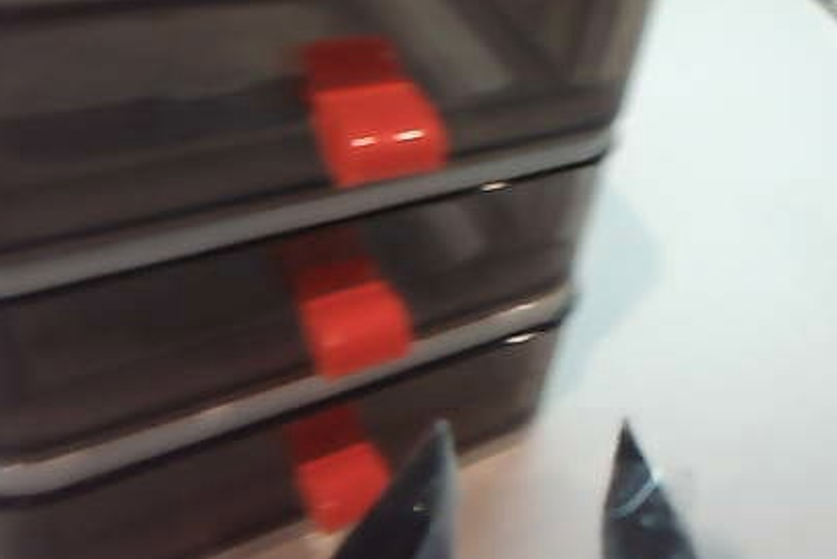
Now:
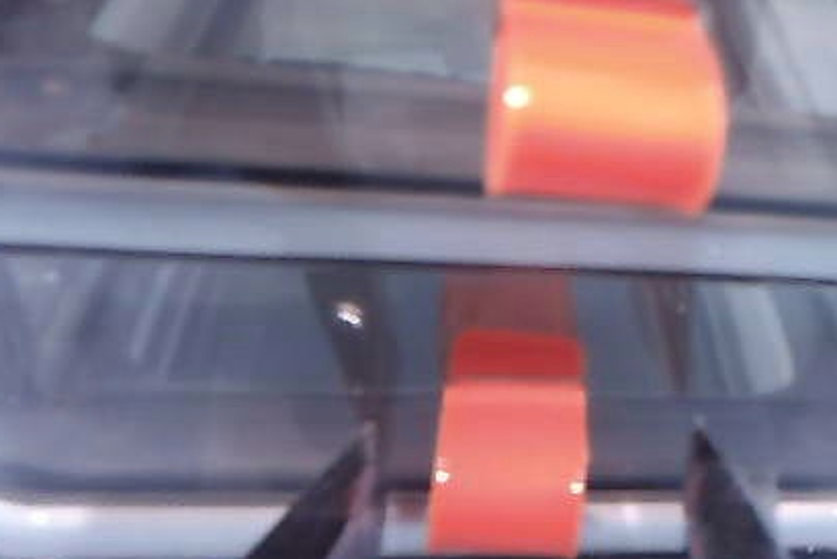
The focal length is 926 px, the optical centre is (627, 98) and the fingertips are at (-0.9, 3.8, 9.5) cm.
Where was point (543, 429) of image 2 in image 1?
[368, 304]
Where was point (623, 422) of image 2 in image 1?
[403, 294]
